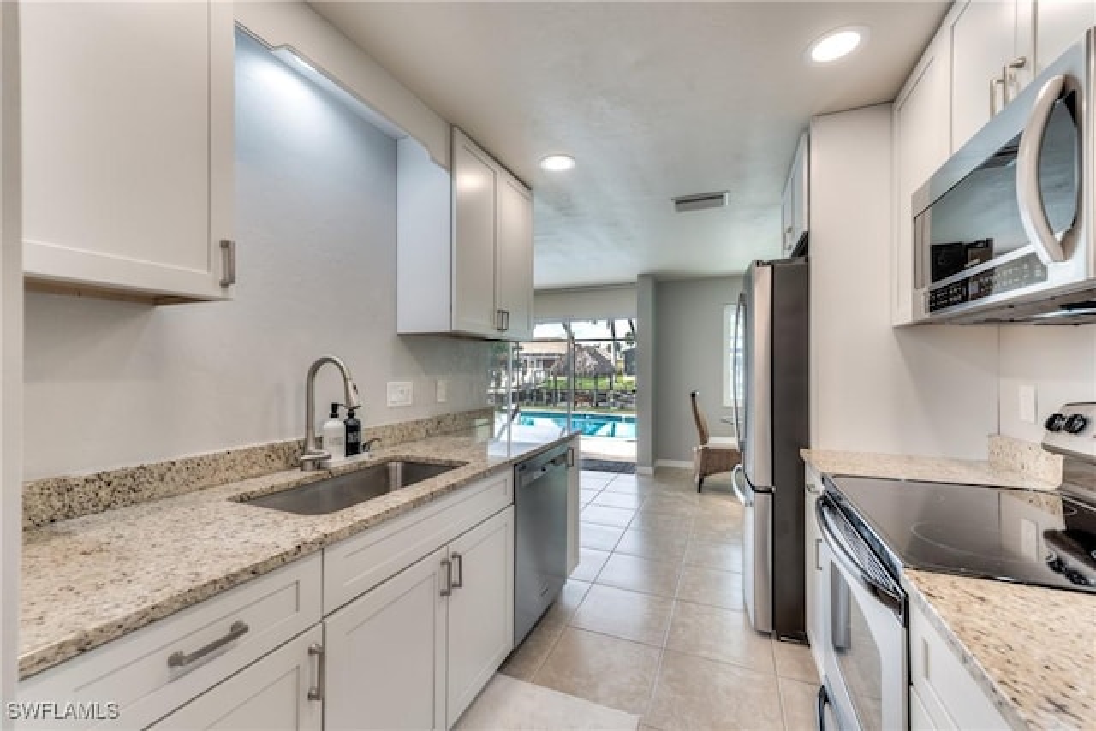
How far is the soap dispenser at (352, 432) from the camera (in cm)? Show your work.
Opposite edges: (352, 408), (354, 455)
Actual size: about 18.5 cm
Apparent size = sqrt((354 - 352)^2 + (455 - 408)^2) = 47 px
Focal length: about 450 px
Depth = focal length * actual size / apparent size = 450 * 18.5 / 47 = 177.1 cm
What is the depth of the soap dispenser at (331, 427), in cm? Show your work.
Opposite edges: (333, 402), (333, 459)
Actual size: about 21.5 cm
Apparent size = 459 - 402 = 57 px
Depth = focal length * actual size / apparent size = 450 * 21.5 / 57 = 169.7 cm
